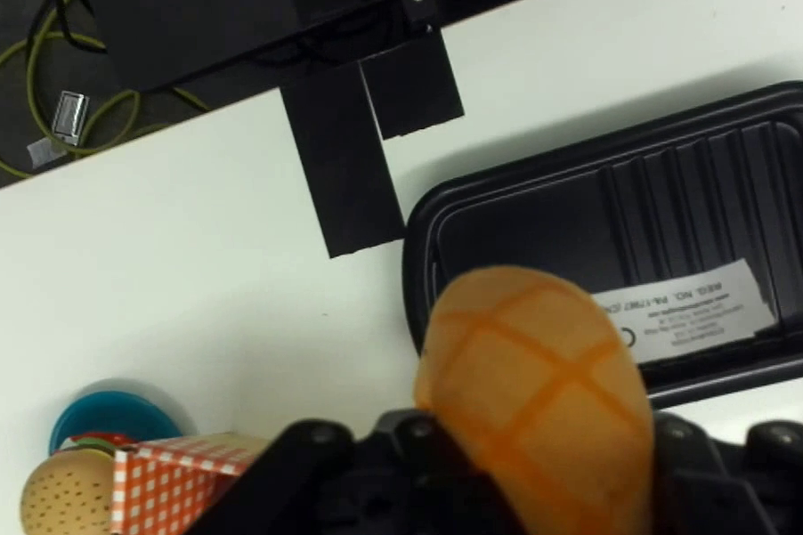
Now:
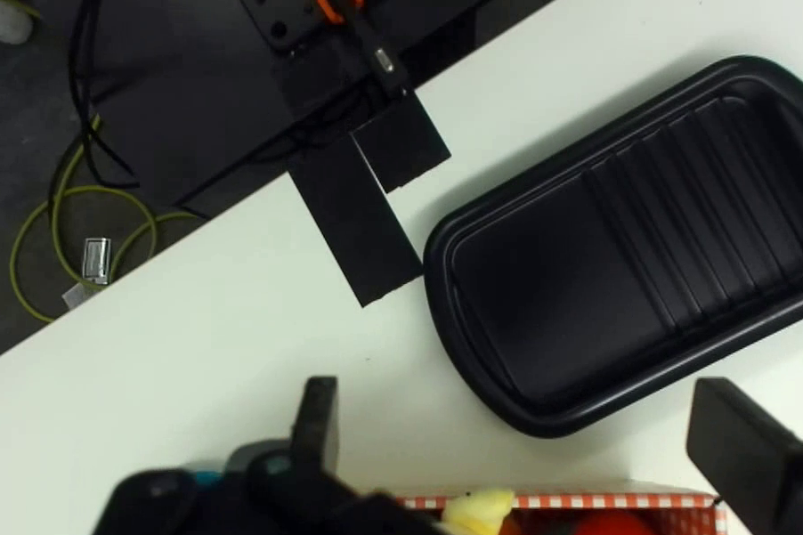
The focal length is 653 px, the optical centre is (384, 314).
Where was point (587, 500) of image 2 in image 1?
hidden
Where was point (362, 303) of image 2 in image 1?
[331, 254]
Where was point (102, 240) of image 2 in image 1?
[80, 97]
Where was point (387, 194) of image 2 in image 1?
[384, 141]
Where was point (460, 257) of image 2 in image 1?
[447, 230]
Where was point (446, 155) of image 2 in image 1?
[458, 112]
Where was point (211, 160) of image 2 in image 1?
[198, 52]
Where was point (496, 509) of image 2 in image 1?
hidden
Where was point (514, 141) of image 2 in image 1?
[537, 114]
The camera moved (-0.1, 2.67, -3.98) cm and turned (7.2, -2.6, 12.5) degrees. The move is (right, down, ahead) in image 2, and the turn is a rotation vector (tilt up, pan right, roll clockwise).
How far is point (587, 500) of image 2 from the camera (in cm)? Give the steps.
Same point in image 1: hidden, so can't triangulate
Depth by eye ≈ 33.0 cm
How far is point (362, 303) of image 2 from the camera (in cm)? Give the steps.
Same point in image 1: (331, 254)
Lens distortion: small
Corrected for the turn = (331, 254) rotated by (-7.2, 2.6, -12.5) degrees = (358, 345)
Disparity in y = 345 - 303 = 42 px
Pixels from centre = 345 - 314 = 31 px
Depth = (focal length · move down - pixels from centre · move ahead) / disparity = (653 · 2.67 - 31 · (-3.98)) / 42 = (1743.51 - (-123.38)) / 42 = 1866.89 / 42 = 44.4 cm
